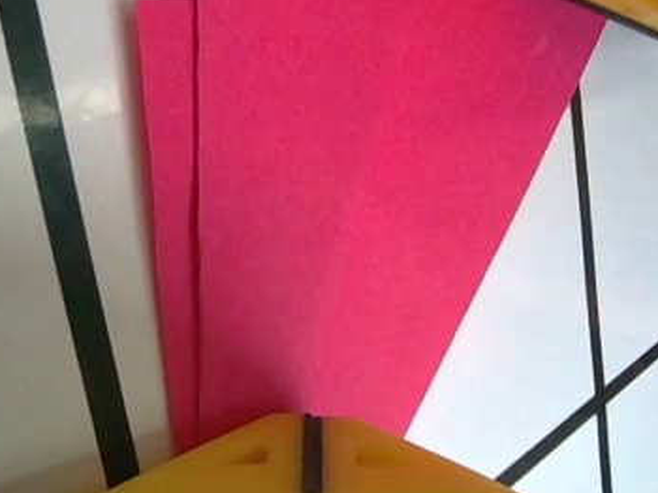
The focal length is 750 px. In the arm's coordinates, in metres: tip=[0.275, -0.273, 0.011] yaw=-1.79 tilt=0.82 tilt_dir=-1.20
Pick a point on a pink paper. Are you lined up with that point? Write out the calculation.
Pink paper: pixel (386, 78)
Going straight down, the gripper lands at: (289, 445)
Gap right in the image ≈ 0.016 m
Gap up in the image ≈ 0.049 m
Image right, in the arm's axes = (cos(yaw), sin(yaw)) = (cos(-1.79), sin(-1.79)) = (-0.217, -0.976)
Image up, in the arm's axes = (-sin(yaw), cos(yaw)) = (0.976, -0.217)
Move = gap right × image right + gap up × image up = 0.016 × (-0.217, -0.976) + 0.049 × (0.976, -0.217) = (0.044, -0.026) m
New position = tip + move = (0.275, -0.273) + (0.044, -0.026) = (0.319, -0.299) m
Length of the move = √(0.044² + (-0.026)²) = 0.051 m
Lined up (within 0.02 m)? 0.051 ≥ 0.02, so no
